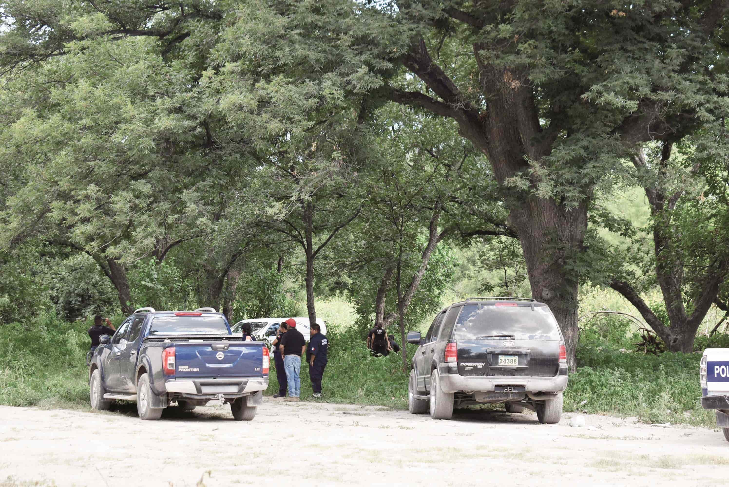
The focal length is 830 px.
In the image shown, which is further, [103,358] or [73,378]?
[73,378]

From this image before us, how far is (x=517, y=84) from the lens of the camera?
16.5 metres

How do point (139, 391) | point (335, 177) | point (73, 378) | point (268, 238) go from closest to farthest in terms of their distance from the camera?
point (139, 391) → point (335, 177) → point (73, 378) → point (268, 238)

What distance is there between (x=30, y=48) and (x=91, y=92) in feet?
17.4

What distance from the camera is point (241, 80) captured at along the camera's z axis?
16750mm

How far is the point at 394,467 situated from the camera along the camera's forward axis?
25.9 feet

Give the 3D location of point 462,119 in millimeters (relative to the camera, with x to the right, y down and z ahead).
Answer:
(2265, -2867, 19250)

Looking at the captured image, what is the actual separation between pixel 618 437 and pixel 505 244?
18.3m

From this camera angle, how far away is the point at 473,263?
3806cm

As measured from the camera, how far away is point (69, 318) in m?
45.0

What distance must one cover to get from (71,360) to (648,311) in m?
18.1

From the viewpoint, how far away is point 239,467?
25.6ft

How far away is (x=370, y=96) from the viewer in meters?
17.9

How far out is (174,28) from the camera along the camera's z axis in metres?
23.1

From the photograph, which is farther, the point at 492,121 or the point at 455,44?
the point at 455,44

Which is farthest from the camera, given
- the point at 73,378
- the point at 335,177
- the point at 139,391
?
the point at 73,378

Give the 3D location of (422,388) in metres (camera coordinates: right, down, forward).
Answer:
(1.00, 2.49, 14.33)

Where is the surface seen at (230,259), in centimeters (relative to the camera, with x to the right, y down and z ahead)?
(-457, 56, 2848)

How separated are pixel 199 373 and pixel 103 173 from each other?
22.7 ft

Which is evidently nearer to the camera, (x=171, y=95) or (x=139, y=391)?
(x=139, y=391)

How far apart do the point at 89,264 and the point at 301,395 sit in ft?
86.2

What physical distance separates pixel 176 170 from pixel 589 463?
41.4 ft

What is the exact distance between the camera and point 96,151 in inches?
724
